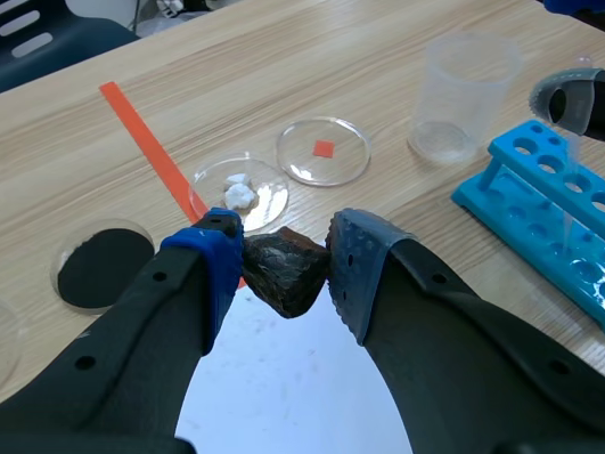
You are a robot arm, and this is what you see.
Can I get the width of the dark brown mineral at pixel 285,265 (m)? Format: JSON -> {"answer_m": 0.028}
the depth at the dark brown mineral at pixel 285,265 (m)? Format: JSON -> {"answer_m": 0.141}
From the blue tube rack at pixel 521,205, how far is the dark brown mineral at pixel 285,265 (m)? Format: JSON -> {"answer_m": 0.324}
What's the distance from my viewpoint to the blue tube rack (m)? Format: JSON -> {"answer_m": 0.377}
